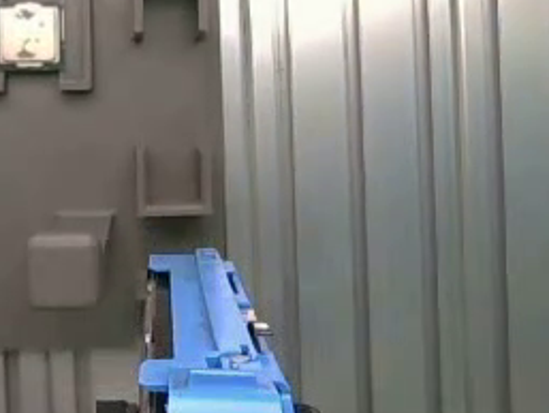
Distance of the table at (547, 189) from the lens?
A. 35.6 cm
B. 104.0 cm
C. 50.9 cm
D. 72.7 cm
C
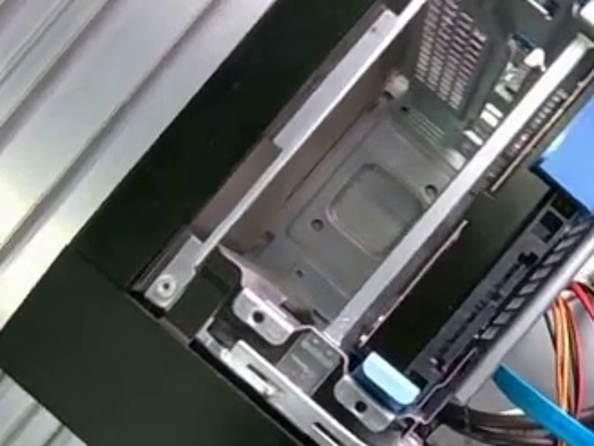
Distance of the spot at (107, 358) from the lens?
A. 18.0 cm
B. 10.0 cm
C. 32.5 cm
A
